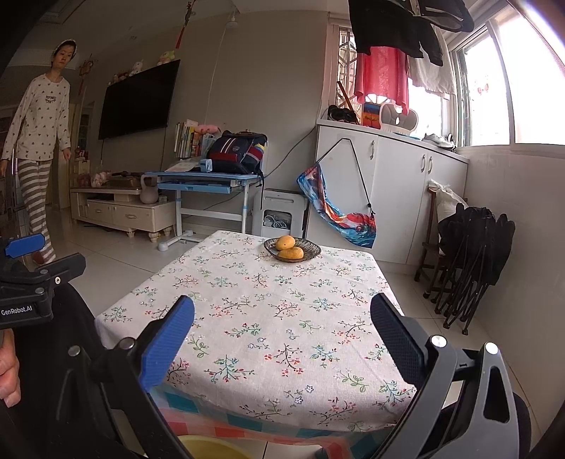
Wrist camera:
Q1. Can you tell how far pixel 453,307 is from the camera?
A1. approx. 0.899 metres

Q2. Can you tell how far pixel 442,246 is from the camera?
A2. approx. 0.996 metres

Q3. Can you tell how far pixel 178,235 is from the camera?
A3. approx. 1.648 metres

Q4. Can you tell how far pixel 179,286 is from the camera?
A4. approx. 0.366 metres

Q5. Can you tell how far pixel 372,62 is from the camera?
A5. approx. 1.030 metres

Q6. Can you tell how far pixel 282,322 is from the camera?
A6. approx. 0.315 metres

